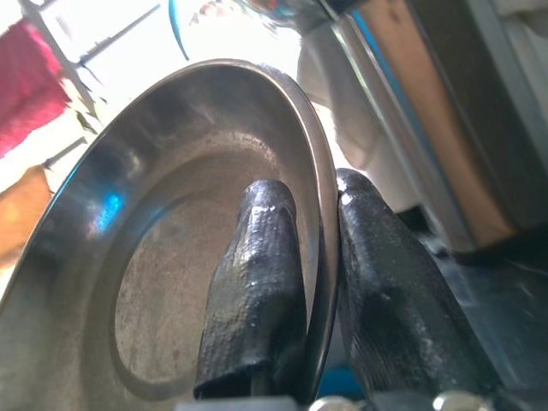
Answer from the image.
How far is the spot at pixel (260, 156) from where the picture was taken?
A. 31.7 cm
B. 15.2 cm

B. 15.2 cm

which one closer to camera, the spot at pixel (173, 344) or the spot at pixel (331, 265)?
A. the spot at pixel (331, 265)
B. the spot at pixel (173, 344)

A. the spot at pixel (331, 265)

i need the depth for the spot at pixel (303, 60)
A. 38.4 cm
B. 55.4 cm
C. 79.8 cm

A. 38.4 cm

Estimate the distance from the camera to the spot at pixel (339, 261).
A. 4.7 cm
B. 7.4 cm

B. 7.4 cm

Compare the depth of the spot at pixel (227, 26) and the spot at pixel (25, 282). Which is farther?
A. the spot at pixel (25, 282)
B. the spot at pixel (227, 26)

B. the spot at pixel (227, 26)

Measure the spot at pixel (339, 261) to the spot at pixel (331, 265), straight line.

0.2 cm

